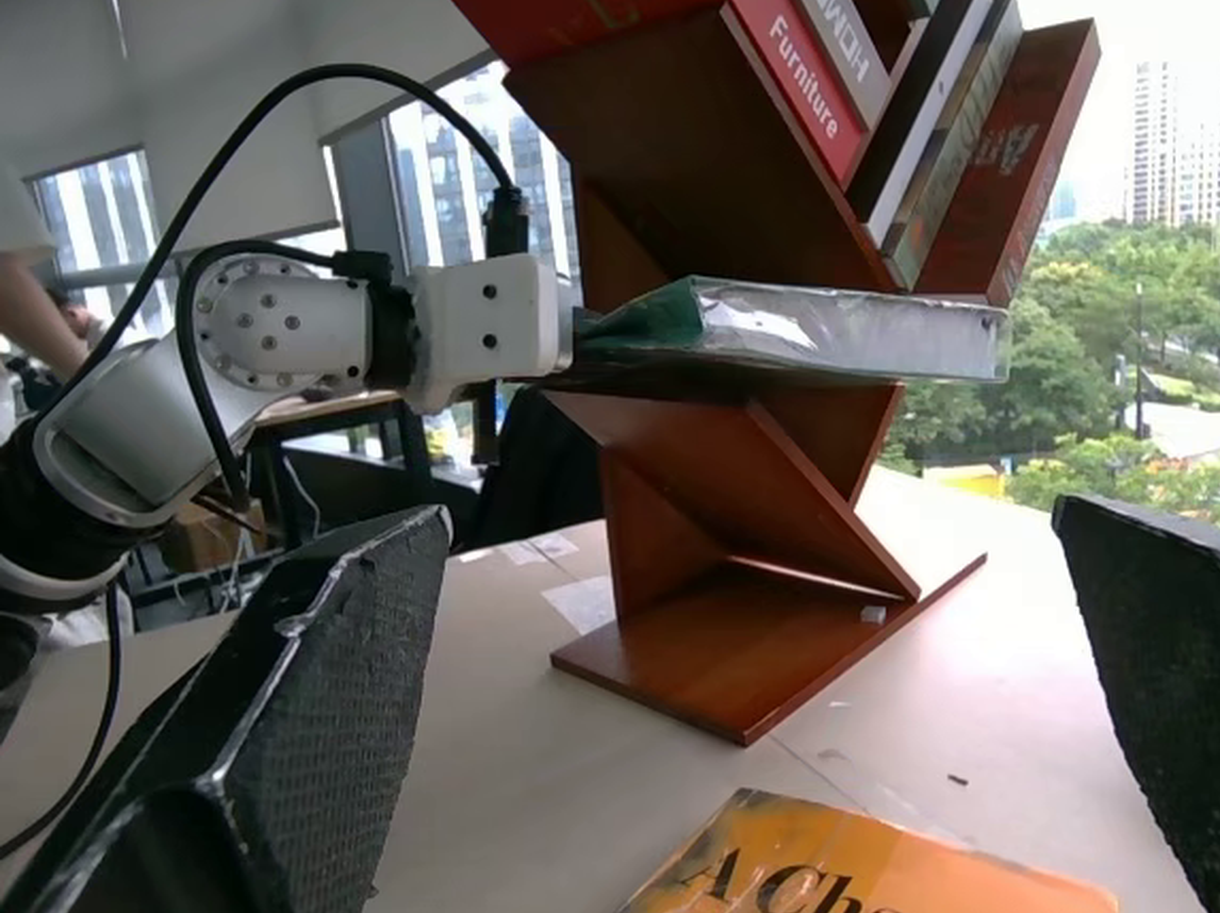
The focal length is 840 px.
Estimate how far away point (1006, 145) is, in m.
0.430
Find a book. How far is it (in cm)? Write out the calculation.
Position in the image: (976, 260)
Endpoints: (977, 145), (1055, 179)
Size in pixels = √((1055 - 977)² + (179 - 145)²) = 85 px
Real size ≈ 4.3 cm
Depth = focal length × real size / size in pixels = 840 × 4.3 / 85 = 42.5 cm
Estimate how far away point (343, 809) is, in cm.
6.9
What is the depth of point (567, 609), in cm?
58.0
